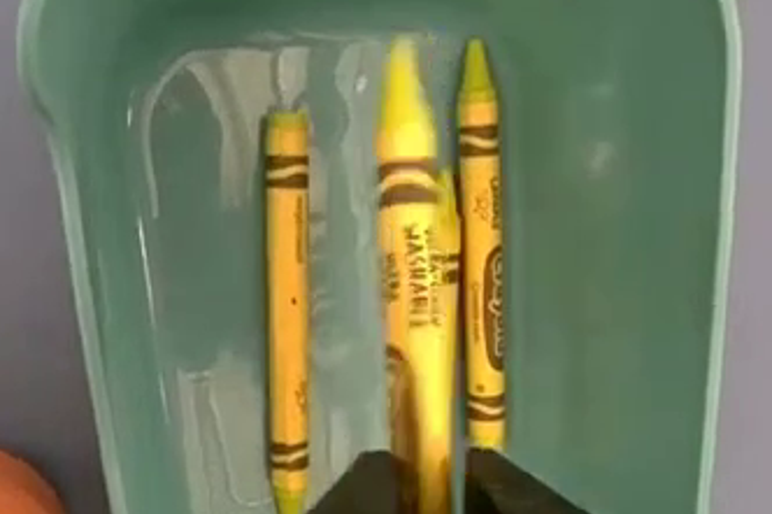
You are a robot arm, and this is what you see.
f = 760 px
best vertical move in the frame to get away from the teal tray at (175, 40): down
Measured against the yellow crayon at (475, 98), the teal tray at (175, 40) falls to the left in the image.
